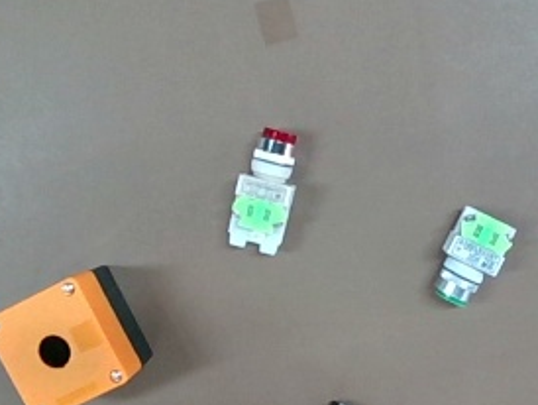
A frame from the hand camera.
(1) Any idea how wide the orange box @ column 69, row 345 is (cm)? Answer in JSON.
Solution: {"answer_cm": 9.1}
